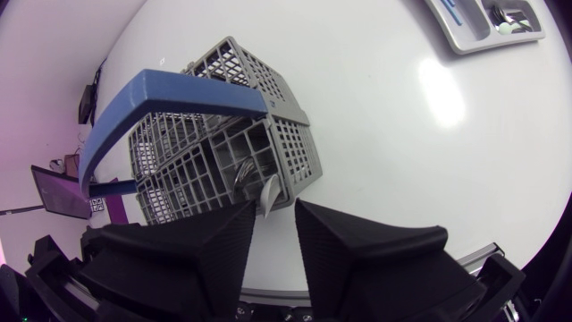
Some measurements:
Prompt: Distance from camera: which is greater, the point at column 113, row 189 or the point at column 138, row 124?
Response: The point at column 138, row 124 is the more distant one.

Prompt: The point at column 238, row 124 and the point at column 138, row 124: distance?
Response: Around 0.166 m.

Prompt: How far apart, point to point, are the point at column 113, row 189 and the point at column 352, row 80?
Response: It comes to 0.327 m.

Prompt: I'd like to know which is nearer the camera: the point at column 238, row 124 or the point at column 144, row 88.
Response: The point at column 144, row 88, by the look of it.

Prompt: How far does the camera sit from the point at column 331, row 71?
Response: About 0.235 m from the camera.

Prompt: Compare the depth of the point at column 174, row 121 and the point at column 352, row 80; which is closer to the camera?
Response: The point at column 174, row 121 is in front.

